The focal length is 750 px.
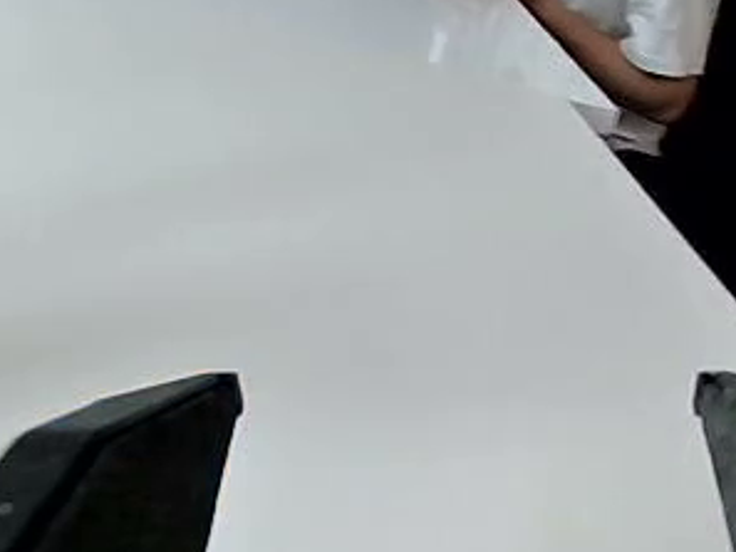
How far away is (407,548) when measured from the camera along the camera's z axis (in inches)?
8.53

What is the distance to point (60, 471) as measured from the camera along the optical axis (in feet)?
0.23

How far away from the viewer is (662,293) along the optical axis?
36.6cm

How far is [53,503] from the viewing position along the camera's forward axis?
67 mm

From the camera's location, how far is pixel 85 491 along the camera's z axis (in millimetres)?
69
